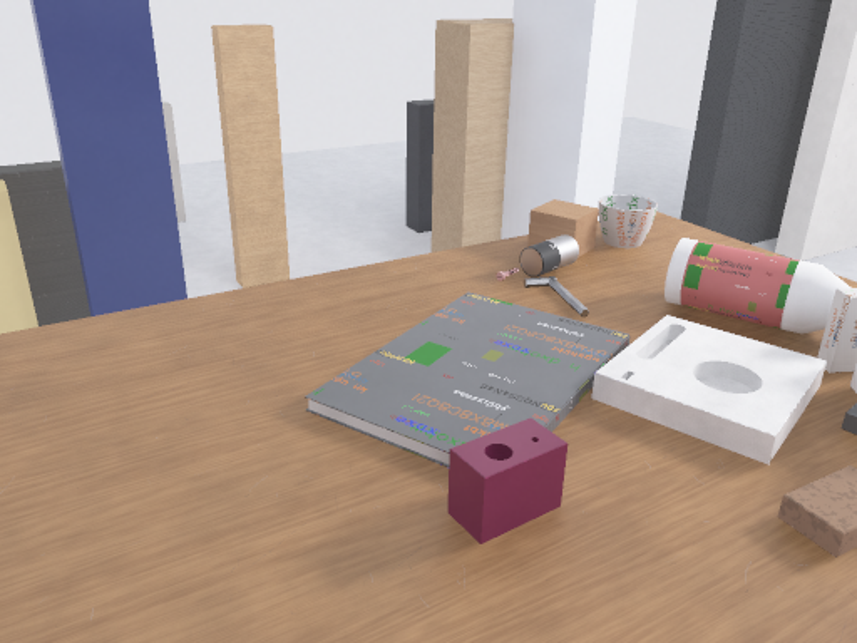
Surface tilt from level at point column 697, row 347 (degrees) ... 0°
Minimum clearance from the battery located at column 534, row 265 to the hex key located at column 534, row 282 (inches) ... 0.4 inches
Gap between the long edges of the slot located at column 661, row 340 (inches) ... 0.6 inches
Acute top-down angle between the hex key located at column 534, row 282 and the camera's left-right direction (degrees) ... 75°
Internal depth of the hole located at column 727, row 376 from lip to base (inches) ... 0.6 inches
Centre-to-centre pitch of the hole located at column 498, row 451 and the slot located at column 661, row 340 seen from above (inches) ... 9.6 inches
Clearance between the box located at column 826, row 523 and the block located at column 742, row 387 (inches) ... 1.5 inches
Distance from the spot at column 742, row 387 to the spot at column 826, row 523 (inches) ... 6.5 inches
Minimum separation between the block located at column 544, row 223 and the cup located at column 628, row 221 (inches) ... 0.4 inches
